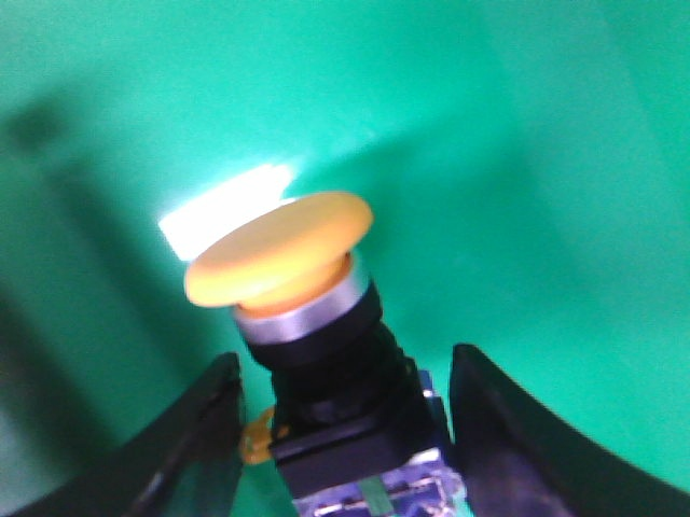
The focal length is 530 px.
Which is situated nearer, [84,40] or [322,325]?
[322,325]

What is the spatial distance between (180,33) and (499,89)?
87 mm

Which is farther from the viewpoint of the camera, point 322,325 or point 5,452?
point 5,452

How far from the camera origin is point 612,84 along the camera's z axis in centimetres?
14.7

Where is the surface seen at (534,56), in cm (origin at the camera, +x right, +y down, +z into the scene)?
(5.0, -5.2, 14.5)

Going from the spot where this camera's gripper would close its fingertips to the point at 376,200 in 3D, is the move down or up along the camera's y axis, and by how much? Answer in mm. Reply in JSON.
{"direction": "up", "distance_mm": 45}

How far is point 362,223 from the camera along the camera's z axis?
0.341 feet

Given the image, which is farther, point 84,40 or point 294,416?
point 84,40

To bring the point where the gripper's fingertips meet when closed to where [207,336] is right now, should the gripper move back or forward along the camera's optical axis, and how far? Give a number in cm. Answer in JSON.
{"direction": "forward", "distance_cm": 4.0}

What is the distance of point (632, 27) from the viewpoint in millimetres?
144

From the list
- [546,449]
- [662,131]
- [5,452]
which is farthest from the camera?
[662,131]

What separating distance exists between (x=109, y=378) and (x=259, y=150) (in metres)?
0.079

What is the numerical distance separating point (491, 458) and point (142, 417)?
0.352ft

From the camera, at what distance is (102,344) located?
0.503 ft

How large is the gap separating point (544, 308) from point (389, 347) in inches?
2.88

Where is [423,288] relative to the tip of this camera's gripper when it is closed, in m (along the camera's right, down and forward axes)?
(0.021, -0.020, 0.039)

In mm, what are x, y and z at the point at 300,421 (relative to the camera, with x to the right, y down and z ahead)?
(-10, 34, 105)

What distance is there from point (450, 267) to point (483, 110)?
0.046 m

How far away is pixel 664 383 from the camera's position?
164 mm

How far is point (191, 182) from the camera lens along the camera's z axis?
0.491ft

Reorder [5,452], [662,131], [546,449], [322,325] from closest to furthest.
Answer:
[546,449] < [322,325] < [5,452] < [662,131]

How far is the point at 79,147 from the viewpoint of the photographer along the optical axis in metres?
0.146

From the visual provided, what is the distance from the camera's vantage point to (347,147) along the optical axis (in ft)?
0.490

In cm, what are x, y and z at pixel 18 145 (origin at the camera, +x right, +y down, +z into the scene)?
(-9.0, -2.8, 14.4)

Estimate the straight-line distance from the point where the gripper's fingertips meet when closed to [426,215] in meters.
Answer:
0.059

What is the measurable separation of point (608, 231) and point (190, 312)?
124mm

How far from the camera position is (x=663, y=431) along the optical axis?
167 mm
